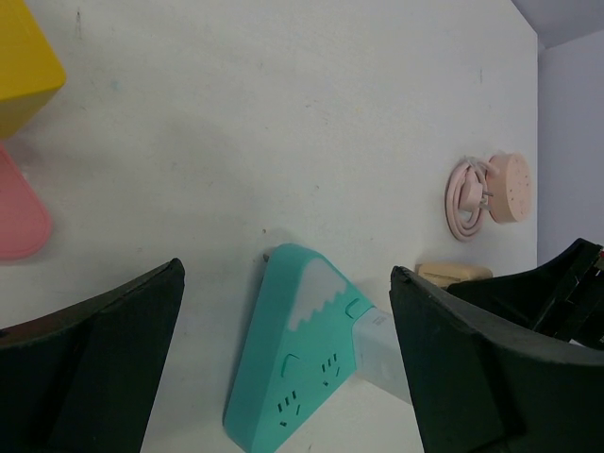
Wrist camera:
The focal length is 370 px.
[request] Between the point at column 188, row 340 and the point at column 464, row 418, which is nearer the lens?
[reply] point at column 464, row 418
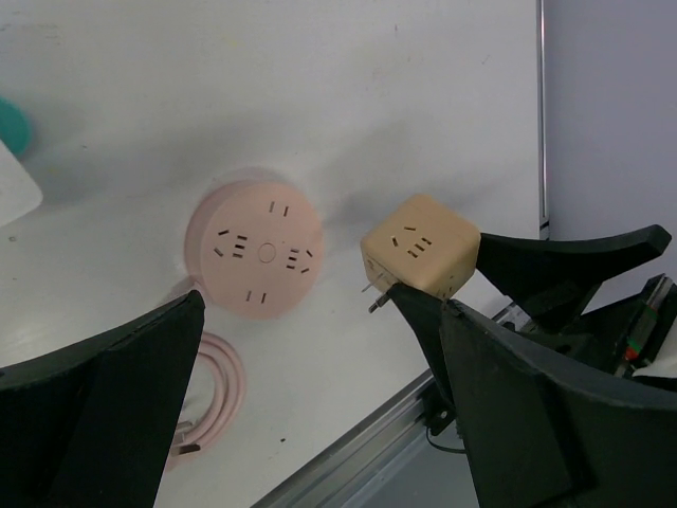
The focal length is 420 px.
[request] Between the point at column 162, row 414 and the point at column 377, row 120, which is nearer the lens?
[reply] point at column 162, row 414
